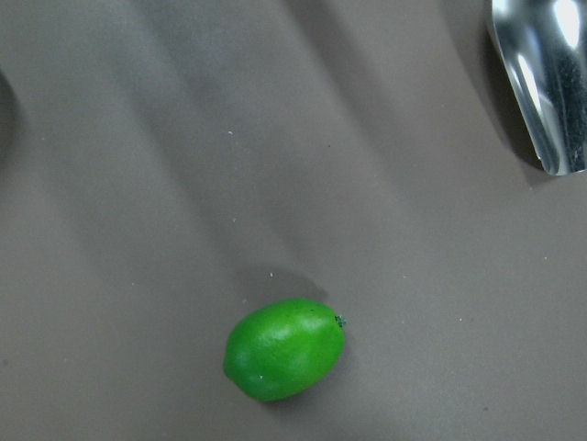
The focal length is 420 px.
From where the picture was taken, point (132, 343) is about 27.8 cm away.
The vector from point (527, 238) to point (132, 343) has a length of 26.7 cm.
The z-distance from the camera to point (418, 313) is 27.5 cm.
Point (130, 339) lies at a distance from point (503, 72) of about 30.2 cm.
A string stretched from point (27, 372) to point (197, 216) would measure 15.3 cm.
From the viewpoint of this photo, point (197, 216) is 28.0 cm away.
